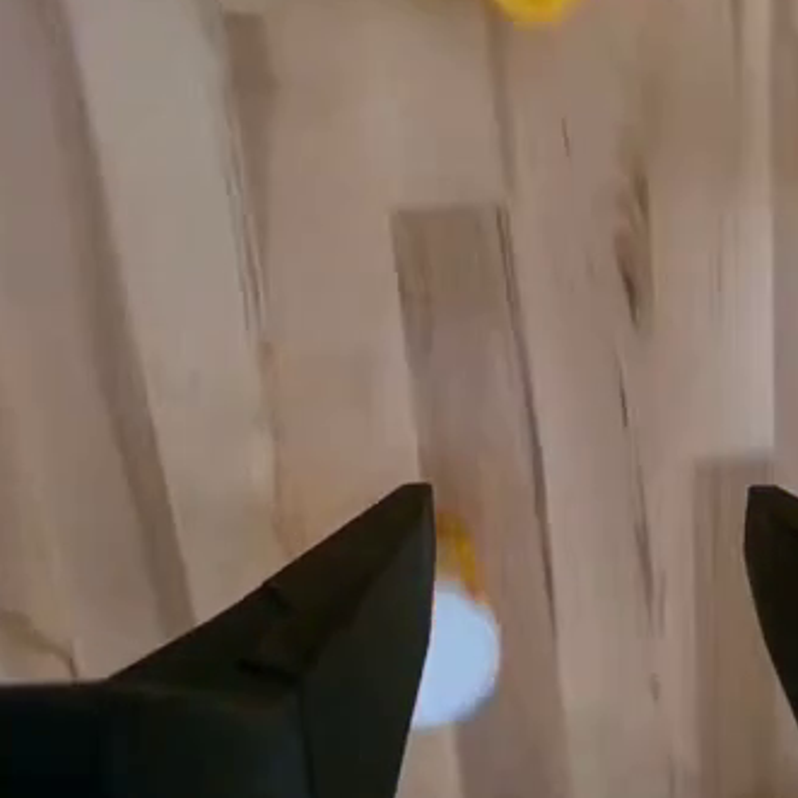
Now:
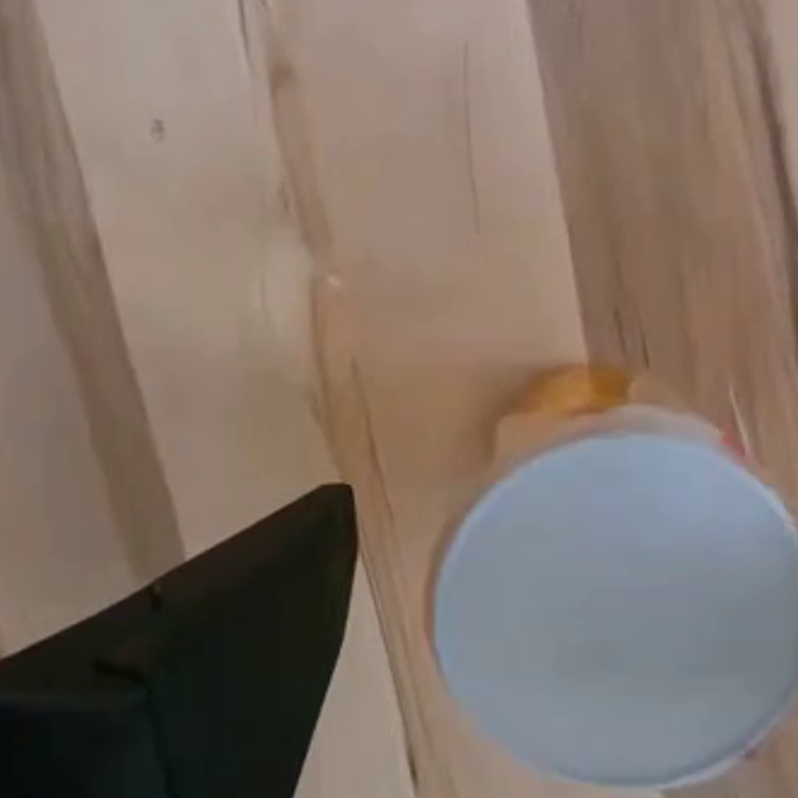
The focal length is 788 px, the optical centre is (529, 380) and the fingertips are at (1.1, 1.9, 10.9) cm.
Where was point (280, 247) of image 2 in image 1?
[258, 434]
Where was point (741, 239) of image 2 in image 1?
[509, 450]
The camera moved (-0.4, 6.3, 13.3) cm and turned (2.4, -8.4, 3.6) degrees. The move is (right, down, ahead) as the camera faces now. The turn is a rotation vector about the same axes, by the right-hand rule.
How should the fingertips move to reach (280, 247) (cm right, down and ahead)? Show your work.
Same point in image 1: (258, 434)
Lens distortion: small
Corrected for the turn = (258, 434) rotated by (-2.4, 8.4, -3.6) degrees = (386, 477)
Disparity in y = 477 - 247 = 230 px
Pixels from centre = 477 - 380 = 97 px
Depth = (focal length * move down - pixels from centre * move ahead) / disparity = (788 * 6.3 - 97 * 13.3) / 230 = (4964.4 - 1290.1) / 230 = 3674.3 / 230 = 16.0 cm
Right of the camera = (x - centre x) * depth / focal length = (280 - 529) * 16.0 / 788 = -5.1 cm
Down from the camera = (y - centre y) * depth / focal length = (247 - 380) * 16.0 / 788 = -2.7 cm
From the fingertips = (right, down, depth) - fingertips = (-5.1, -2.7, 16.0) - (1.1, 1.9, 10.9) = (-6.2, -4.6, 5.1) cm
Would the fingertips close on that exact spot? no
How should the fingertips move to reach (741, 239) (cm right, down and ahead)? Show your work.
Same point in image 1: (509, 450)
Lens distortion: small
Corrected for the turn = (509, 450) rotated by (-2.4, 8.4, -3.6) degrees = (631, 482)
Disparity in y = 482 - 239 = 243 px
Pixels from centre = 482 - 380 = 102 px
Depth = (focal length * move down - pixels from centre * move ahead) / disparity = (788 * 6.3 - 102 * 13.3) / 243 = (4964.4 - 1356.6) / 243 = 3607.8 / 243 = 14.8 cm
Right of the camera = (x - centre x) * depth / focal length = (741 - 529) * 14.8 / 788 = 4.0 cm
Down from the camera = (y - centre y) * depth / focal length = (239 - 380) * 14.8 / 788 = -2.6 cm
From the fingertips = (right, down, depth) - fingertips = (4.0, -2.6, 14.8) - (1.1, 1.9, 10.9) = (2.9, -4.5, 3.9) cm
Would the fingertips close on that exact spot? no
